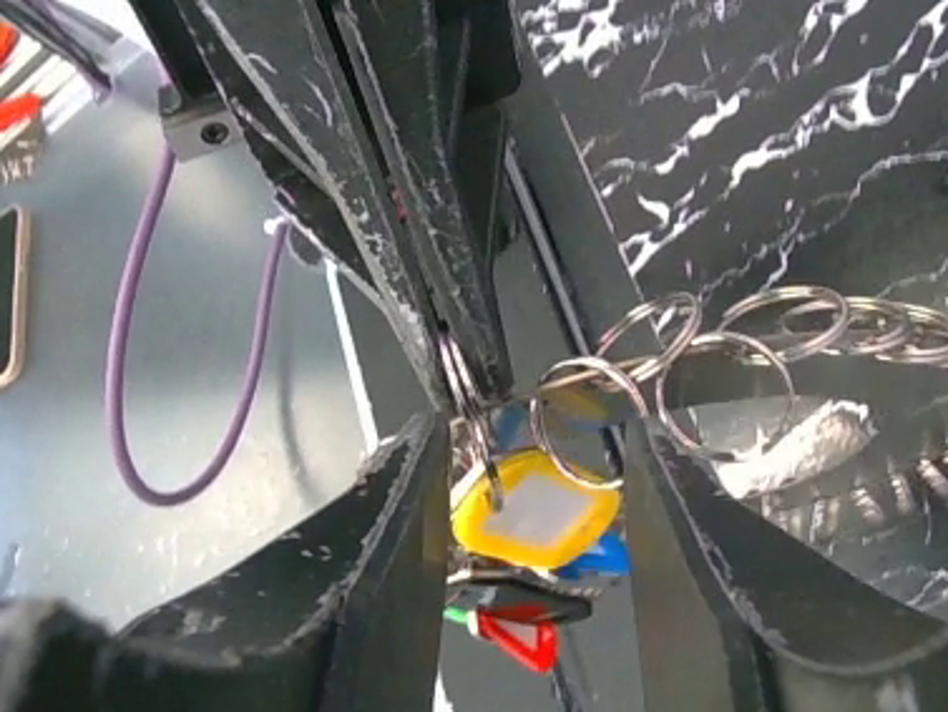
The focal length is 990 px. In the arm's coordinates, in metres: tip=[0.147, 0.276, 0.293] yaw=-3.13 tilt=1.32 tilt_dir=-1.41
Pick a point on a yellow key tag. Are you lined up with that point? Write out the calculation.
Yellow key tag: at (551, 519)
Where the gripper would land if lowered straight down: (917, 611)
Offset right in the image ~ -0.010 m
Offset up in the image ~ -0.008 m, after correcting for the viewing angle (in raw pixels, the point is above the landing spot)
Image right, in the arm's axes = (cos(yaw), sin(yaw)) = (cos(-3.13), sin(-3.13)) = (-1.000, -0.012)
Image up, in the arm's axes = (-sin(yaw), cos(yaw)) = (0.012, -1.000)
Move = offset right * image right + offset up * image up = -0.010 * (-1.000, -0.012) + (-0.008) * (0.012, -1.000) = (0.010, 0.008) m
Target = tip + move = (0.147, 0.276) + (0.010, 0.008) = (0.157, 0.284) m
Distance to move = sqrt(0.010**2 + 0.008**2) = 0.013 m
Lined up (within 0.02 m)? 0.013 < 0.02, so yes
